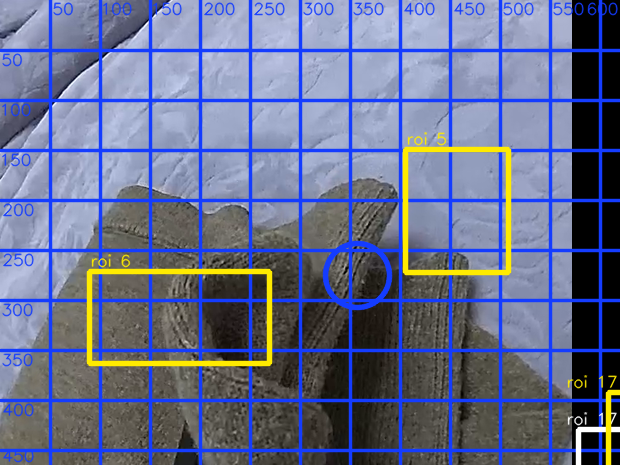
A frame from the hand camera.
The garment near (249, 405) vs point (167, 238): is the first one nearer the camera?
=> yes
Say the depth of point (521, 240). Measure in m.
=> 0.17
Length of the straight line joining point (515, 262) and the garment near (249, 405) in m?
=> 0.11
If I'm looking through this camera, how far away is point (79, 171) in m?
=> 0.36
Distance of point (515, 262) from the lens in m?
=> 0.16
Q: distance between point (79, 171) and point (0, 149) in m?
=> 0.20
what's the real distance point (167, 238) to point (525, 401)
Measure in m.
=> 0.16
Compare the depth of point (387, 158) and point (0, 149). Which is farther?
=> point (0, 149)
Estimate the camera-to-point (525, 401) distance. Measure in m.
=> 0.14
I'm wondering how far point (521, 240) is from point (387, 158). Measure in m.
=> 0.07
